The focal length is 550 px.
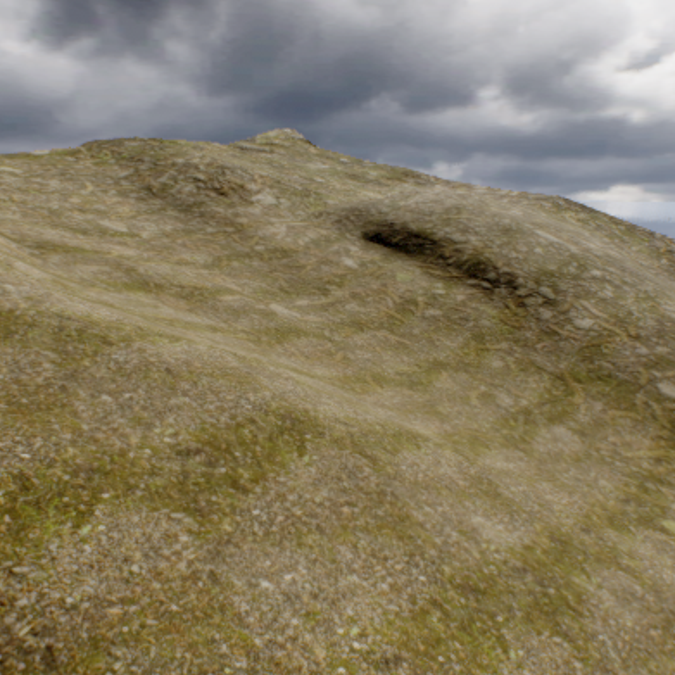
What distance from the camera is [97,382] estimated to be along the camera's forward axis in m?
7.17

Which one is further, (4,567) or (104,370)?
(104,370)

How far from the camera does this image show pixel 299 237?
2519cm

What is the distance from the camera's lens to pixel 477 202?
30781 mm

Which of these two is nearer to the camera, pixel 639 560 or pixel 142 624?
pixel 142 624

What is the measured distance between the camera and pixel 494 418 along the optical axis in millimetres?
14867

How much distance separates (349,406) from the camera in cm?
1046

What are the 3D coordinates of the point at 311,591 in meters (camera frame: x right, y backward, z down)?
(-0.27, -5.62, 2.51)

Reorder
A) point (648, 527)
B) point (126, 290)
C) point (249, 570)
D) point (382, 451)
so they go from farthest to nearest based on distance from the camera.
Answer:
point (126, 290) > point (648, 527) > point (382, 451) > point (249, 570)

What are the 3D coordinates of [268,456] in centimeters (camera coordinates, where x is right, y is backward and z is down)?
(-92, -724, 154)

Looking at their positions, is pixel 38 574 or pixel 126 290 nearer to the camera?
pixel 38 574

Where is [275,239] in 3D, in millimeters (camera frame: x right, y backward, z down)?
(-2847, -24552, -4472)

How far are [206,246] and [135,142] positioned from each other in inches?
697

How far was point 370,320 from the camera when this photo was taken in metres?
19.4

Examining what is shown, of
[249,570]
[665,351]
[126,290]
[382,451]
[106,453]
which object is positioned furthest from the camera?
[665,351]

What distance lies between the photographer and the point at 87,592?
4683 millimetres

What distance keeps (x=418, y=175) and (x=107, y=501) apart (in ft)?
161

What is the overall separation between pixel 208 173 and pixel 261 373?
23571 millimetres

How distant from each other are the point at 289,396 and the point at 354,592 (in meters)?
3.70

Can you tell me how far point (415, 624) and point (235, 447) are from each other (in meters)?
2.89

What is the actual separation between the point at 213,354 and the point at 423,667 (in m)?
5.66

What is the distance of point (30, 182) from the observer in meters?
24.8

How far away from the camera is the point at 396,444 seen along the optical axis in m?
9.62
